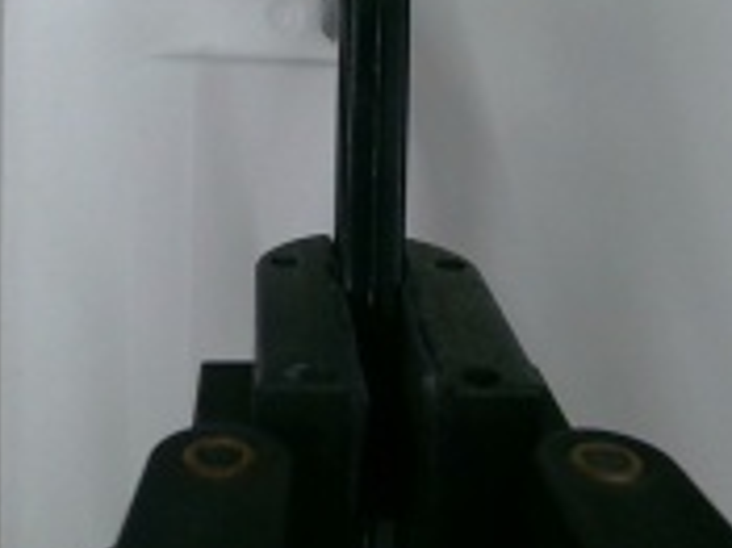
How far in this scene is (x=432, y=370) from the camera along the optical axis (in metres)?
0.081

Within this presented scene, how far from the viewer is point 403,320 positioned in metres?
0.094

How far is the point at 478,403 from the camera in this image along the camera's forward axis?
3.06 inches

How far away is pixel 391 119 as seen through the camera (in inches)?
3.67

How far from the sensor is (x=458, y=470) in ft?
0.257

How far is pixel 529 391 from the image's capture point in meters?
0.079
